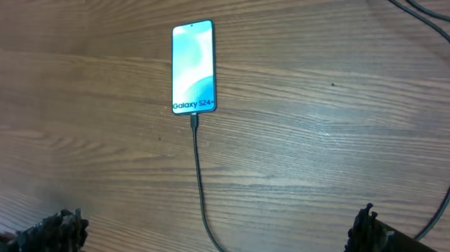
**What's the phone's width (cm)?**
Around 7.5cm, I'd say.

**From where this photo was taken, how far away is the phone (cm)?**
The camera is 46.4cm from the phone.

